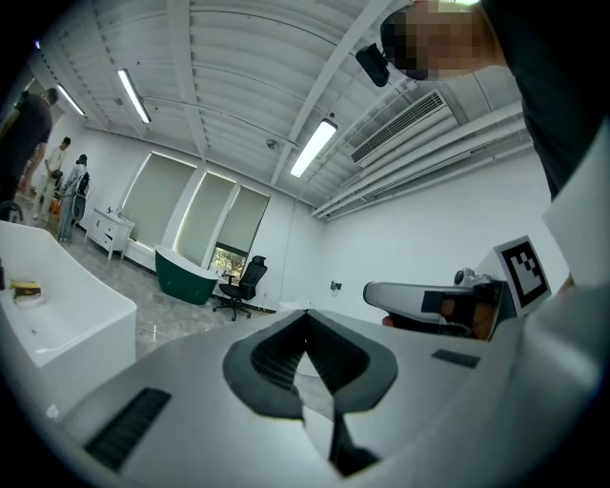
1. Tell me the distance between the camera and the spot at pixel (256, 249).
2.97 metres or so.
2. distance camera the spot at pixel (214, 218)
Roughly 2.74 metres from the viewpoint.
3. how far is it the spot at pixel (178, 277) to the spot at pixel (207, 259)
My estimate is 0.86 metres.
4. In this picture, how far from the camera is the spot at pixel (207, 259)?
2.60 metres from the camera.
